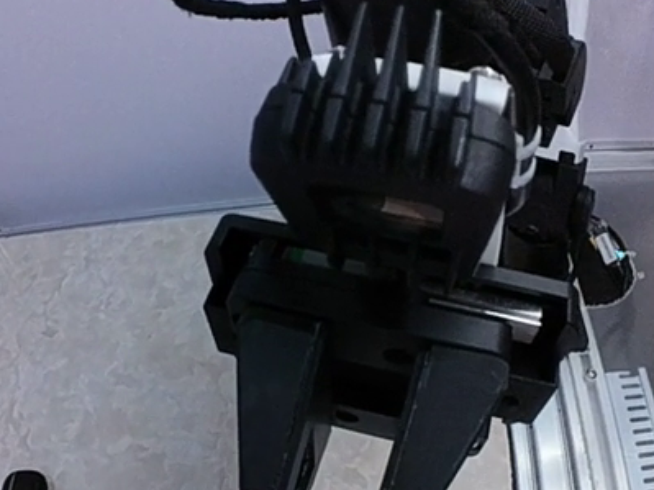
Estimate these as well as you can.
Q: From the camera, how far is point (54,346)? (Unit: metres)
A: About 0.57 metres.
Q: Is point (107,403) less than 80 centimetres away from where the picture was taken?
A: Yes.
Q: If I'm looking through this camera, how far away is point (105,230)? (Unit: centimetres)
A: About 71 centimetres.
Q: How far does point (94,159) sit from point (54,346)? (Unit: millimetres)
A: About 279 millimetres.
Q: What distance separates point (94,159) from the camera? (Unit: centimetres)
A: About 73 centimetres.
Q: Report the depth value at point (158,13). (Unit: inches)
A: About 23 inches.
